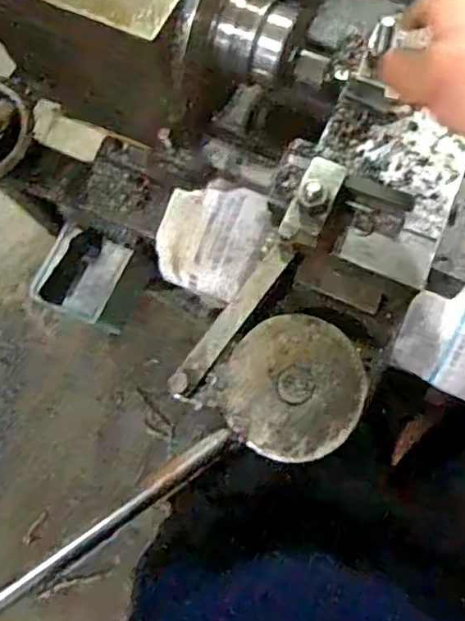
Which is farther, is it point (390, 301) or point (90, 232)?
point (90, 232)

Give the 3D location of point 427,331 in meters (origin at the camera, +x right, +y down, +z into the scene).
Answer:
(0.192, 0.019, 0.625)

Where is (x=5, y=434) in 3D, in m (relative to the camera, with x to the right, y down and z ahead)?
(-0.453, 0.237, 1.406)

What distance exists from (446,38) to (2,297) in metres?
1.41

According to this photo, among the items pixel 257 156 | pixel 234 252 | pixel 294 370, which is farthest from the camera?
pixel 234 252

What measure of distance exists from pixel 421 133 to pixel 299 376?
8.18 inches

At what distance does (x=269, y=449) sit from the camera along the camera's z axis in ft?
1.54

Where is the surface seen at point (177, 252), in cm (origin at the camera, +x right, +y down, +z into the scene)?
(-5.9, -6.6, 70.8)

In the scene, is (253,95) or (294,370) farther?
(253,95)

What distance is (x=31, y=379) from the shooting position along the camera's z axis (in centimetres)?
148.7

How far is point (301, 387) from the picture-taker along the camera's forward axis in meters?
0.47

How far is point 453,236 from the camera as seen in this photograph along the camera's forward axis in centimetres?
50.9

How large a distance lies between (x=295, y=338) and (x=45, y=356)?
1102 millimetres

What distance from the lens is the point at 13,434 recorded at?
4.592 ft

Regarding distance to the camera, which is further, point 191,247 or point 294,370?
point 191,247

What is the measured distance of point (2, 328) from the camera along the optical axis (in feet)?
4.97

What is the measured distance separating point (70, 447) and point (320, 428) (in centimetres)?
102.2

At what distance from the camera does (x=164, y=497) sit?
0.48 m

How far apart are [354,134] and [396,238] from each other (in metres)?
0.09

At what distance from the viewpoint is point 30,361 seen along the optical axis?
1.48 metres

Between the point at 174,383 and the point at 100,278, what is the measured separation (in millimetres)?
307

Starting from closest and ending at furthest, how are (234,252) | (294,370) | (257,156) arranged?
(294,370) → (257,156) → (234,252)

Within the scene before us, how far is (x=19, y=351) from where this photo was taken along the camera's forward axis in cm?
150.1
